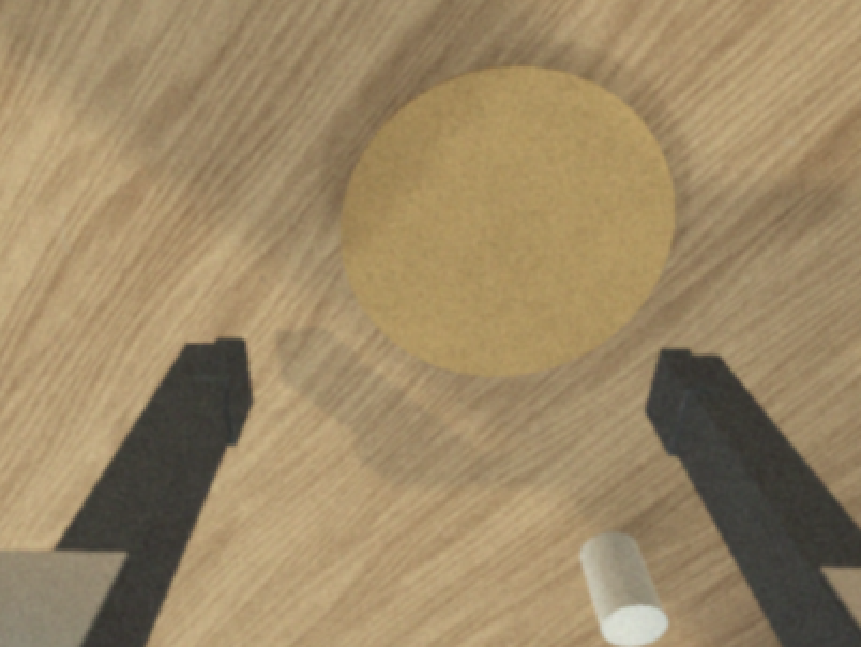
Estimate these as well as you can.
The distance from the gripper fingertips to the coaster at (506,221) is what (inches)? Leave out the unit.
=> 1.8
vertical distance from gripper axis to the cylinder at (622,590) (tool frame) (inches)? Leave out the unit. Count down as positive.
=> 3.8
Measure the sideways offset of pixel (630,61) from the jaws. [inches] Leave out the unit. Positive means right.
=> 1.8
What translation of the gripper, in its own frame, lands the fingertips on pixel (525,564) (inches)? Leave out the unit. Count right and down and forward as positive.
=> (1.4, 4.5, 1.1)
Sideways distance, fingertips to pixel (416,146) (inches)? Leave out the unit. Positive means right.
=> -0.4
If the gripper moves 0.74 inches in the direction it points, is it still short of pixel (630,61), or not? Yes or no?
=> Yes.
